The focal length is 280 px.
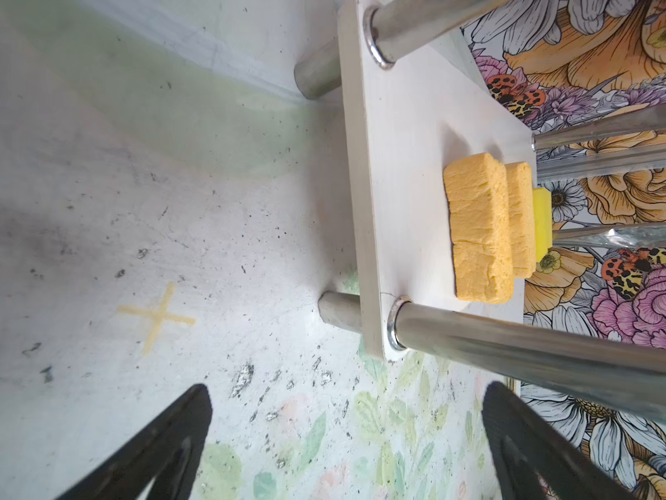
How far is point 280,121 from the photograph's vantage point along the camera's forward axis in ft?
0.62

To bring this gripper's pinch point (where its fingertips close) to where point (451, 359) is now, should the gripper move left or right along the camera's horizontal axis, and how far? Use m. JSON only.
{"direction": "right", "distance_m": 0.058}

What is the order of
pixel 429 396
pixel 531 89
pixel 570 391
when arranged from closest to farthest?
pixel 570 391
pixel 429 396
pixel 531 89

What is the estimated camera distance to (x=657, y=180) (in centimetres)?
60.4

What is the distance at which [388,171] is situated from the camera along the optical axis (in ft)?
0.53

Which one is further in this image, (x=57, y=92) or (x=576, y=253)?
(x=576, y=253)

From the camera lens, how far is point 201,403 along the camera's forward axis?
0.301 feet

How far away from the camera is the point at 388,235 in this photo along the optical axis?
0.534 feet

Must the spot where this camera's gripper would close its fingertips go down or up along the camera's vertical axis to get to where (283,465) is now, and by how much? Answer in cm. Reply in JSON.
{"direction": "down", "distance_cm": 8.5}

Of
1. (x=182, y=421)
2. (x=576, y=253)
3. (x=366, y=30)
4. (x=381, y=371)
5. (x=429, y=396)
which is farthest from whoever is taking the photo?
(x=576, y=253)

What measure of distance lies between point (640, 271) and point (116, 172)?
0.93 meters

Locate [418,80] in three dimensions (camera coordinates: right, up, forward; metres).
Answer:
(0.060, 0.110, 0.188)

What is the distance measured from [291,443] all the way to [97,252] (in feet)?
0.52

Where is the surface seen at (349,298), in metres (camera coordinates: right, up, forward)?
(0.012, -0.031, 0.198)

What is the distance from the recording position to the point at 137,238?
0.14 m

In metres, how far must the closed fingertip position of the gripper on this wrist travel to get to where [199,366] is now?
0.10

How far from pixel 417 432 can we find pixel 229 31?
37.8 cm

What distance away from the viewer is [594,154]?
2.186 ft

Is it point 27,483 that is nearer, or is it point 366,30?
point 27,483

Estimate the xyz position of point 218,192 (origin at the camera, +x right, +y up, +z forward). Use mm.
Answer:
(-64, 31, 162)

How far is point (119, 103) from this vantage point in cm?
13.1

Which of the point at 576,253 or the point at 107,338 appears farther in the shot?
the point at 576,253

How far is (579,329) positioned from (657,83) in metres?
0.50

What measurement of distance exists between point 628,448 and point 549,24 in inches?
30.96

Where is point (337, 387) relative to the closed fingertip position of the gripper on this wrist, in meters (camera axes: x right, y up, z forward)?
(-0.001, -0.054, 0.132)

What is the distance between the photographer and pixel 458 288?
0.23 metres

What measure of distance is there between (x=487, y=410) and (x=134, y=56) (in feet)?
0.66
